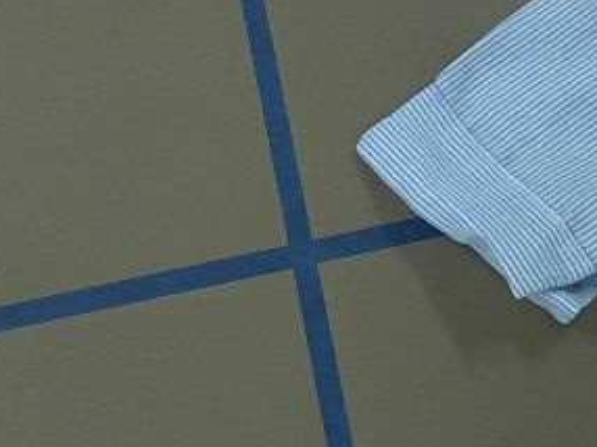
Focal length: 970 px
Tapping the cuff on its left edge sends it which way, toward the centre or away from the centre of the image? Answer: away from the centre
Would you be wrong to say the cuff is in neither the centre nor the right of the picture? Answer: yes
